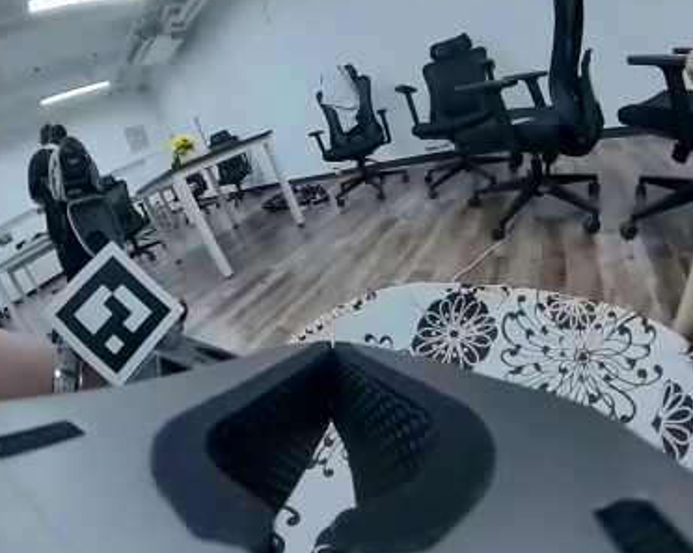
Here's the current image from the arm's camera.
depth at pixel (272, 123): 3.2 metres.
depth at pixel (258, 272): 1.6 metres.
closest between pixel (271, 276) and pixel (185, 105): Pixel (271, 276).
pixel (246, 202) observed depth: 3.6 metres.
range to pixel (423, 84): 2.0 metres.
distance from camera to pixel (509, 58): 1.5 metres.
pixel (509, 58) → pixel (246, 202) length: 3.4 metres.
